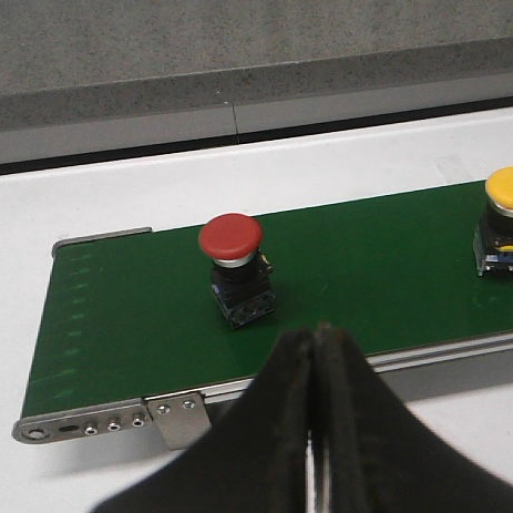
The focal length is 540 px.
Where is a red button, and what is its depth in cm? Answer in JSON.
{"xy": [228, 237], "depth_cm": 32.6}
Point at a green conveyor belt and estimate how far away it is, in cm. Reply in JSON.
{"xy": [381, 268], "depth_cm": 40.2}
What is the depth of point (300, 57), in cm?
57.6
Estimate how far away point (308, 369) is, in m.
0.103
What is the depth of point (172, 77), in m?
0.558
